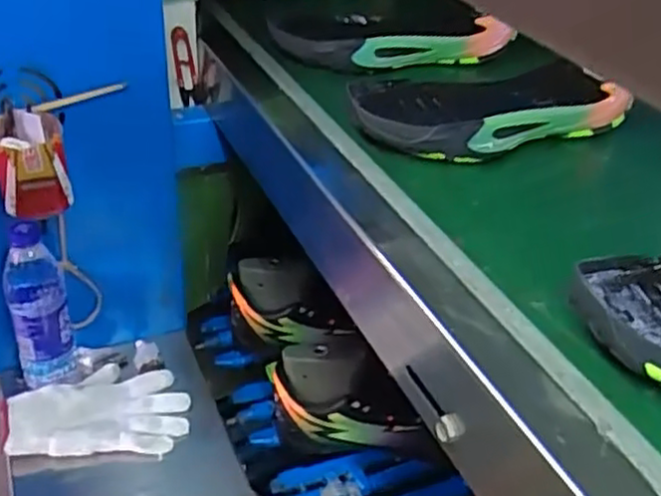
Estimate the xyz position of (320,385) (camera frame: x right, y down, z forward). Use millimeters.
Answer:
(-12, 153, 798)

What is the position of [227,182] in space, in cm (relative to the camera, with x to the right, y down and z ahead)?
(-12.6, -8.0, 87.4)

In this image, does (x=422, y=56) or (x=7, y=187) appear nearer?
(x=7, y=187)

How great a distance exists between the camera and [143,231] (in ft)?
2.814

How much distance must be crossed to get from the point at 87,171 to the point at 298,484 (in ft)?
1.391

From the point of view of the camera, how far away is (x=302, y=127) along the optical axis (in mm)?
679

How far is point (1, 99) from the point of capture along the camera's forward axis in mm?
711

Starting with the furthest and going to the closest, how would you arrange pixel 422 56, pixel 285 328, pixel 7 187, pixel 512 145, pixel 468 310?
1. pixel 285 328
2. pixel 422 56
3. pixel 7 187
4. pixel 512 145
5. pixel 468 310

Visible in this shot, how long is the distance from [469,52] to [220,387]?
540mm

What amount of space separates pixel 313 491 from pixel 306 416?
0.080 m

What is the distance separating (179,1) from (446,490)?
60.3cm

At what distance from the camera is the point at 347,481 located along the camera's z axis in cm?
81.1

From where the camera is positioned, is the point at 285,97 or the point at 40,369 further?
the point at 40,369

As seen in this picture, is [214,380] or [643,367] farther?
[214,380]

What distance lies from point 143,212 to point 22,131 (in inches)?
7.42

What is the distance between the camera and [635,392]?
39.9 cm

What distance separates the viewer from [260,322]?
92.8cm

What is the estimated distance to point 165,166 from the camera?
81.3 centimetres

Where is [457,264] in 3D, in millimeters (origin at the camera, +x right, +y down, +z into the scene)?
(85, 11, 488)

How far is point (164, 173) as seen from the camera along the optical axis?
81.7 centimetres

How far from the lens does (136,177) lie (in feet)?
2.678

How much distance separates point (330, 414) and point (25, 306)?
362 millimetres

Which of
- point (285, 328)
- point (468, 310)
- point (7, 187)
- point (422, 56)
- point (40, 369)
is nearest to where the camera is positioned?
point (468, 310)
